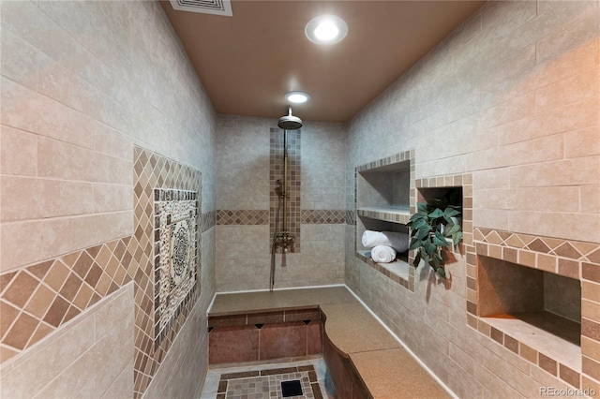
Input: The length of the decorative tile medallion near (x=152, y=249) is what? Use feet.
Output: close to 4.0 feet
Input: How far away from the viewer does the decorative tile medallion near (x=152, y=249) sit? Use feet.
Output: Estimated at 4.6 feet.
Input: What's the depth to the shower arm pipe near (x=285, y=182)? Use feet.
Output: It's roughly 9.4 feet from the lens.
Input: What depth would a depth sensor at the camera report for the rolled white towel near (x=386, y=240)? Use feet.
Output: The depth is 7.8 feet.
